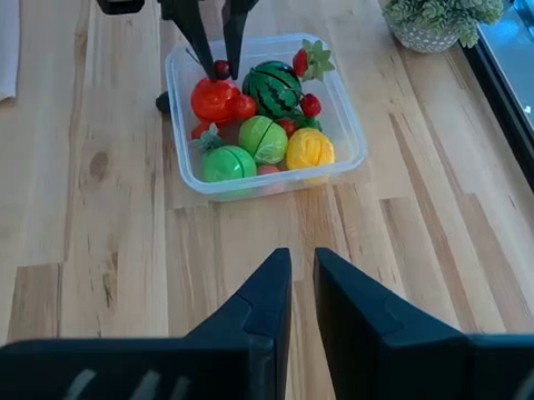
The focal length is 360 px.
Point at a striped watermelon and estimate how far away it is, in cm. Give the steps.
Position in the image: (272, 83)
Edges: (258, 66), (290, 113)
Size in the image = sqrt((290 - 258)^2 + (113 - 66)^2) = 57 px
Actual size: about 6.2 cm
Depth = focal length * actual size / size in the image = 360 * 6.2 / 57 = 39.2 cm
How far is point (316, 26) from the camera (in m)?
0.529
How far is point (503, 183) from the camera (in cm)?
43.0
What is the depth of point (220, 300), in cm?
34.3
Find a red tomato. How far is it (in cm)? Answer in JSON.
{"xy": [213, 93], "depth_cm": 39.3}
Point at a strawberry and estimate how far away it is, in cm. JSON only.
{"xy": [312, 109], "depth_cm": 40.0}
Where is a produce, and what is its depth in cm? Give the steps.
Position in the image: (312, 153)
Edges: (288, 148), (333, 148)
Size in the image = 333 - 288 = 45 px
Actual size: about 4.7 cm
Depth = focal length * actual size / size in the image = 360 * 4.7 / 45 = 37.6 cm
